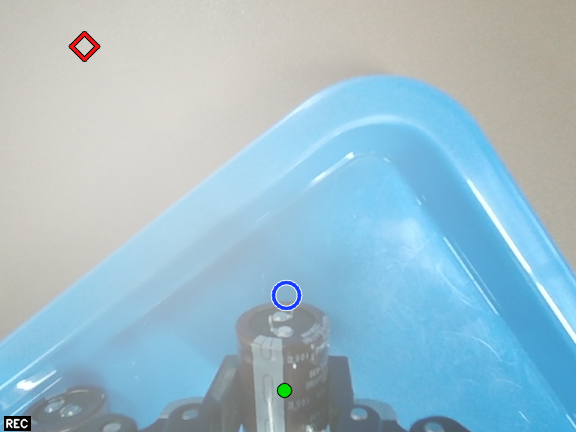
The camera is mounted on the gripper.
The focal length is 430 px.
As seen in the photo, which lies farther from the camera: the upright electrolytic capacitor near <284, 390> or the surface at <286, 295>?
the surface at <286, 295>
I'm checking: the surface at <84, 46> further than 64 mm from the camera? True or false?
true
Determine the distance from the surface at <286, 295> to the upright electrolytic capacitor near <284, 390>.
roughly 44 mm
